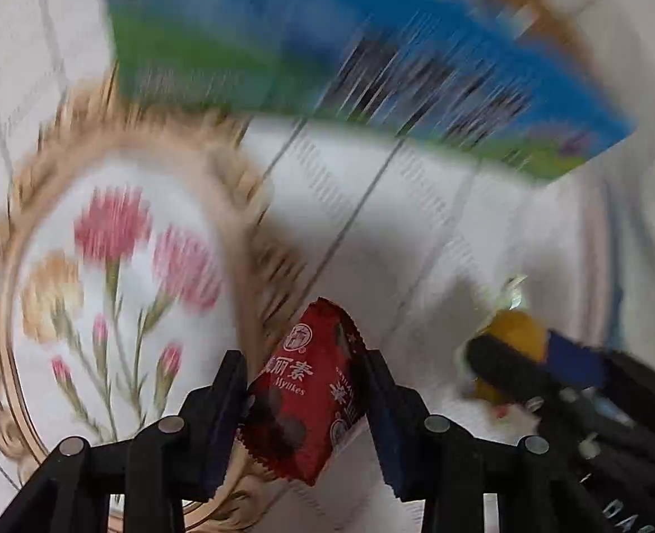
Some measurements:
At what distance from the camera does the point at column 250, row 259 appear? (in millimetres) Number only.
219
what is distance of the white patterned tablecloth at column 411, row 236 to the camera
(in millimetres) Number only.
259
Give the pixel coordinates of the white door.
not in frame
